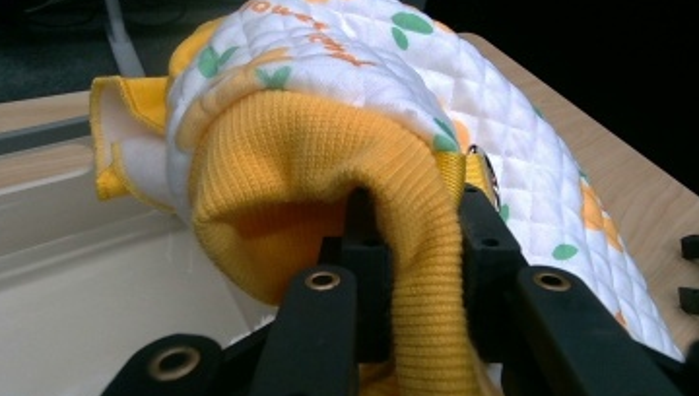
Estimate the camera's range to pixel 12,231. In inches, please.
It's about 10.3 inches away.

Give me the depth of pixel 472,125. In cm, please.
15.7 centimeters or so.

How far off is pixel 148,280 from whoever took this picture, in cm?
Maybe 27.4 centimeters.

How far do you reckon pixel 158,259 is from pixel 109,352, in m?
roughly 0.064 meters

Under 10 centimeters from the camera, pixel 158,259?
no

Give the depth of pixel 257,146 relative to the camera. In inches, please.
About 3.2 inches.

